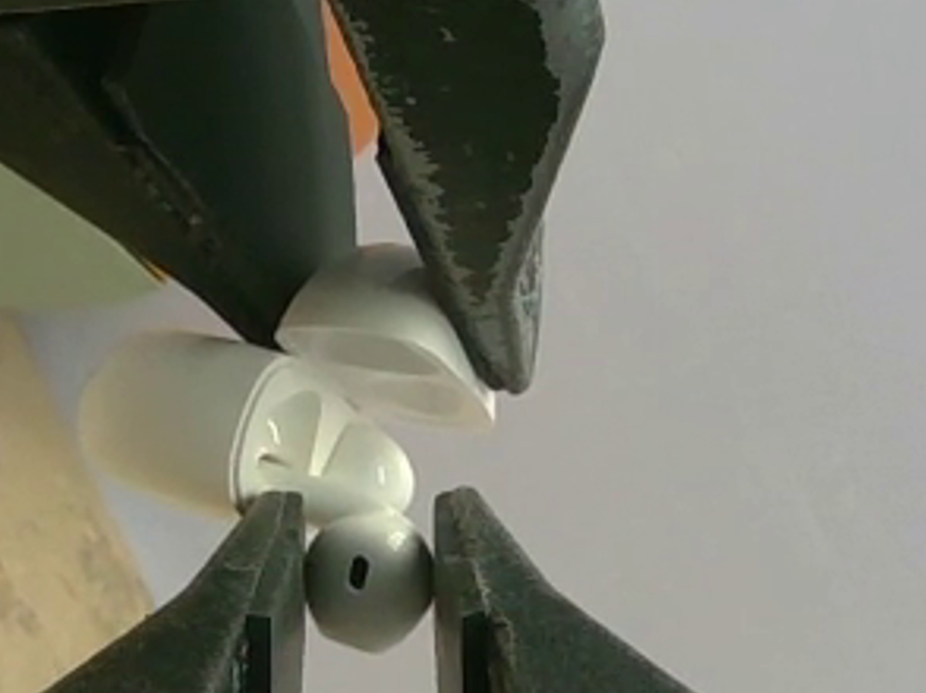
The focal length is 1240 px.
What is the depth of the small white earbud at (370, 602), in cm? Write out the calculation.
Actual size: about 1.5 cm
Edge pixels: (370, 515), (370, 650)
Apparent size = 650 - 515 = 135 px
Depth = focal length * actual size / apparent size = 1240 * 1.5 / 135 = 13.8 cm
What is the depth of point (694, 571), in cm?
56.6
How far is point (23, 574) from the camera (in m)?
0.488
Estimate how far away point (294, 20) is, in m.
0.149
